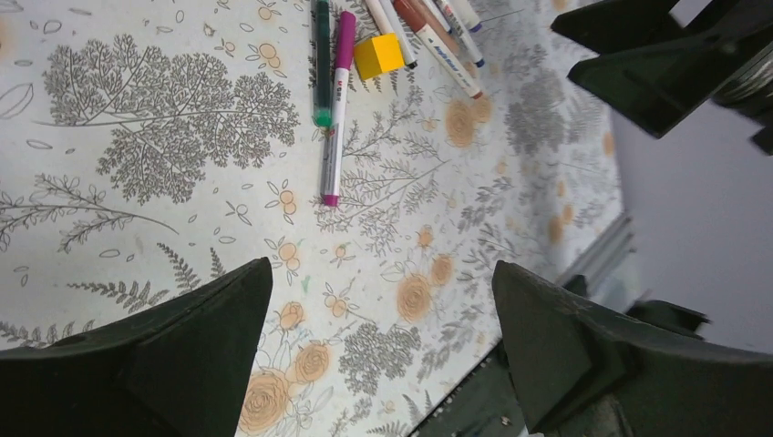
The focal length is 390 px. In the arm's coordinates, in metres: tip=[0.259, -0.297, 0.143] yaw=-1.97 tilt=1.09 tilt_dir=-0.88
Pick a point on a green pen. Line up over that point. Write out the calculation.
Green pen: pixel (323, 117)
Spot straight below the gripper: (246, 256)
Gap right in the image ≈ 0.048 m
Gap up in the image ≈ 0.096 m
Image right, in the arm's axes = (cos(yaw), sin(yaw)) = (cos(-1.97), sin(-1.97)) = (-0.389, -0.921)
Image up, in the arm's axes = (-sin(yaw), cos(yaw)) = (0.921, -0.389)
Move = gap right × image right + gap up × image up = 0.048 × (-0.389, -0.921) + 0.096 × (0.921, -0.389) = (0.070, -0.082) m
Target = tip + move = (0.259, -0.297) + (0.070, -0.082) = (0.329, -0.379) m
Distance to move = √(0.070² + (-0.082)²) = 0.108 m
Lined up before moving (within 0.02 m)? 0.108 ≥ 0.02, so no
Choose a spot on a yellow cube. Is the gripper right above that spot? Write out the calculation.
Yellow cube: pixel (376, 52)
Spot straight below the gripper: (246, 256)
Gap right in the image ≈ 0.080 m
Gap up in the image ≈ 0.147 m
Image right, in the arm's axes = (cos(yaw), sin(yaw)) = (cos(-1.97), sin(-1.97)) = (-0.389, -0.921)
Image up, in the arm's axes = (-sin(yaw), cos(yaw)) = (0.921, -0.389)
Move = gap right × image right + gap up × image up = 0.080 × (-0.389, -0.921) + 0.147 × (0.921, -0.389) = (0.104, -0.131) m
Target = tip + move = (0.259, -0.297) + (0.104, -0.131) = (0.363, -0.428) m
Distance to move = √(0.104² + (-0.131)²) = 0.167 m
Lined up (within 0.02 m)? 0.167 ≥ 0.02, so no
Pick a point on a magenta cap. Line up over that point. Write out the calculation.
Magenta cap: pixel (347, 25)
Spot straight below the gripper: (246, 256)
Gap right in the image ≈ 0.064 m
Gap up in the image ≈ 0.166 m
Image right, in the arm's axes = (cos(yaw), sin(yaw)) = (cos(-1.97), sin(-1.97)) = (-0.389, -0.921)
Image up, in the arm's axes = (-sin(yaw), cos(yaw)) = (0.921, -0.389)
Move = gap right × image right + gap up × image up = 0.064 × (-0.389, -0.921) + 0.166 × (0.921, -0.389) = (0.128, -0.124) m
Target = tip + move = (0.259, -0.297) + (0.128, -0.124) = (0.387, -0.421) m
Distance to move = √(0.128² + (-0.124)²) = 0.178 m
Lined up before moving (within 0.02 m)? 0.178 ≥ 0.02, so no
